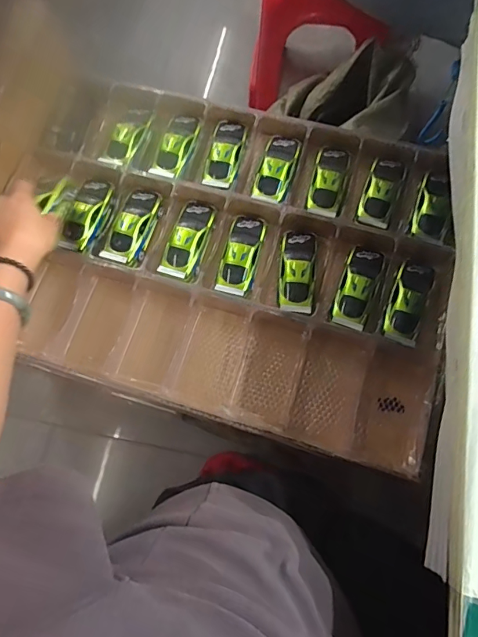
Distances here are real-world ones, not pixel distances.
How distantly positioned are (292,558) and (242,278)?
1.155 feet

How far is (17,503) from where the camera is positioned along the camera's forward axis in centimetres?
22.3

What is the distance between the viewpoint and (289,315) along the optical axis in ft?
1.86

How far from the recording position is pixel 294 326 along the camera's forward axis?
564mm

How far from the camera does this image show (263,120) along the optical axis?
656 millimetres

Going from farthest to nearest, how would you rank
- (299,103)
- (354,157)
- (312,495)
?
1. (299,103)
2. (354,157)
3. (312,495)

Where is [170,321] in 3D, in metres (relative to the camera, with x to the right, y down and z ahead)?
(-0.097, 0.005, 0.614)

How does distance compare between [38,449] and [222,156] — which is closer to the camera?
[222,156]

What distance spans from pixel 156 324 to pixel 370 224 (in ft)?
1.08

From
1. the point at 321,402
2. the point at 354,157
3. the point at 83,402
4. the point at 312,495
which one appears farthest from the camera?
the point at 83,402

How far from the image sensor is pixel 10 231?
457 mm

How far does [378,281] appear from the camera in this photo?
590 millimetres

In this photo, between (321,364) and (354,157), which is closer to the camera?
(321,364)

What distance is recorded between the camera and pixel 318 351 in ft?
1.93

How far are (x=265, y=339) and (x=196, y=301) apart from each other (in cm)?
10.8

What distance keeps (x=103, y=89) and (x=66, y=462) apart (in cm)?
83.1

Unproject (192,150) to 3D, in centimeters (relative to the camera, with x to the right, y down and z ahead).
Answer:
(-7.1, -25.9, 66.9)

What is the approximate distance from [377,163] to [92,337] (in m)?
0.49

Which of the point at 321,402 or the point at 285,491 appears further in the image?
the point at 321,402

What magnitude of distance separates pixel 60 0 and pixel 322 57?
1012 millimetres

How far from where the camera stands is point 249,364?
589 millimetres

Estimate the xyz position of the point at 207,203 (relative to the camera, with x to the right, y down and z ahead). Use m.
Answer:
(-0.046, -0.168, 0.637)

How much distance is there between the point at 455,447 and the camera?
1.103ft
